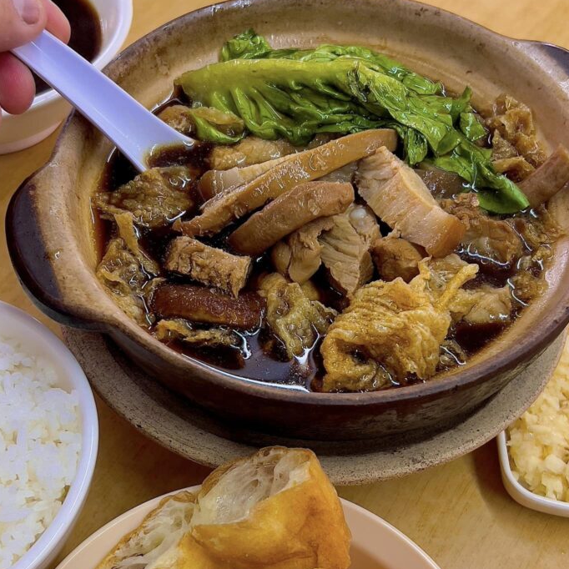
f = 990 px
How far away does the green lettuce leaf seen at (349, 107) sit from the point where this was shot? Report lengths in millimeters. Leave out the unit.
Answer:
414
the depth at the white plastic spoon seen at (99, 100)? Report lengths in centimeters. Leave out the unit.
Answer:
38.8
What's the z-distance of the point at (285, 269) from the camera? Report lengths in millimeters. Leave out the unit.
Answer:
376
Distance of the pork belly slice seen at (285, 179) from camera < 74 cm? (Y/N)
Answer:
Y
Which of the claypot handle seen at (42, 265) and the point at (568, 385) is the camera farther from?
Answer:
point at (568, 385)
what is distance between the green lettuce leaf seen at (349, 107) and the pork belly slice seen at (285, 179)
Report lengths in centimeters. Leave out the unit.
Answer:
6.0
